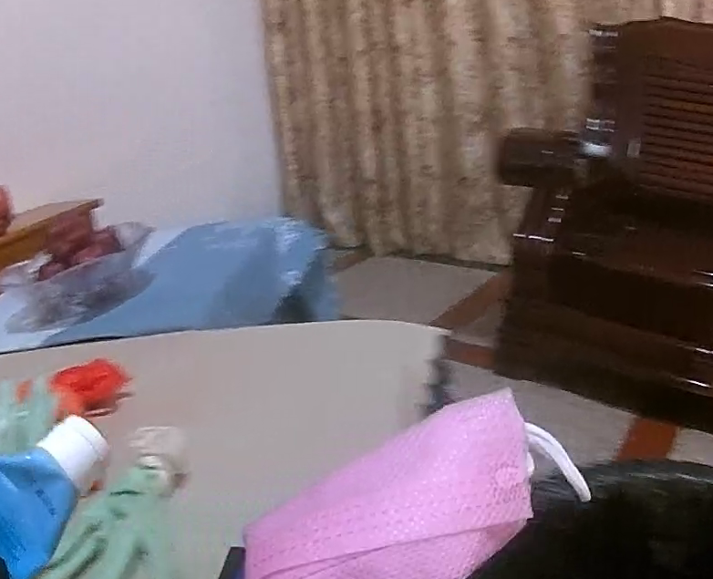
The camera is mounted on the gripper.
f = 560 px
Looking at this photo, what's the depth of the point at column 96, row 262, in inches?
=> 29 in.
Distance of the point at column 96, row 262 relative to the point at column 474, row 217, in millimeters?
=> About 1822 mm, straight-line.
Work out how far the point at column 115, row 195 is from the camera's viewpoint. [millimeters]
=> I'd say 2060 mm.
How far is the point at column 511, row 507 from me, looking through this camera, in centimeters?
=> That's 10 cm.
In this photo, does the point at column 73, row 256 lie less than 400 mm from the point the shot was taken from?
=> No.
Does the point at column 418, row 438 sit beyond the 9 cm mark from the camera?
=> Yes.
